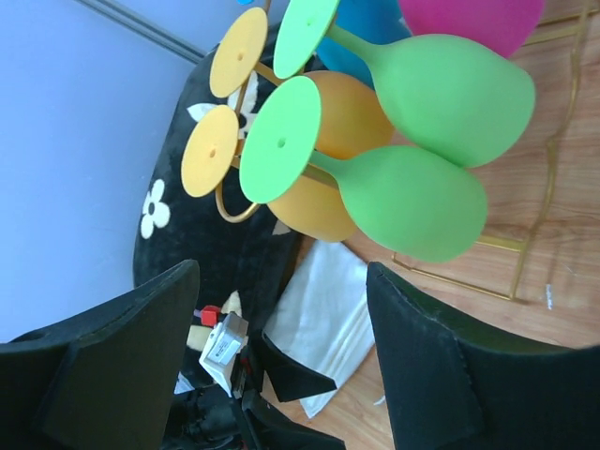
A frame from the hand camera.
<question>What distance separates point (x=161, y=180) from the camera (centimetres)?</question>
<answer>around 62.9 centimetres</answer>
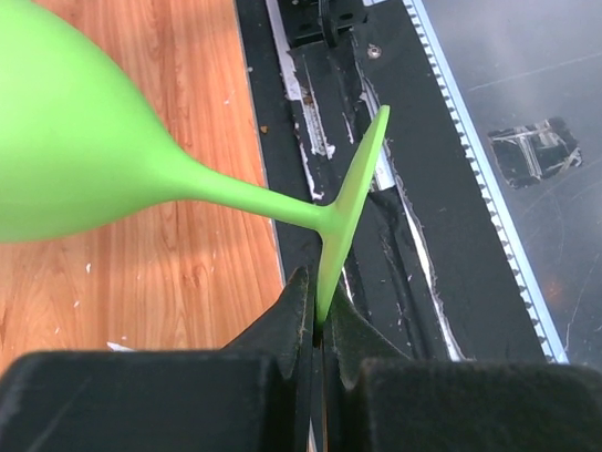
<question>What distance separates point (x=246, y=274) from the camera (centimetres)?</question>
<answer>around 29.9 centimetres</answer>
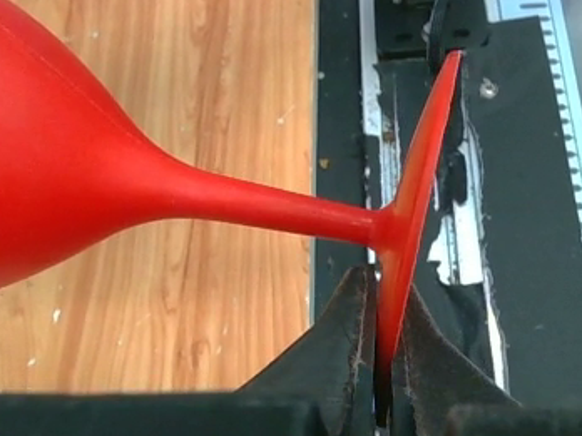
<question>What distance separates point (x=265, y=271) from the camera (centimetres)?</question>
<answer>around 35.8 centimetres</answer>
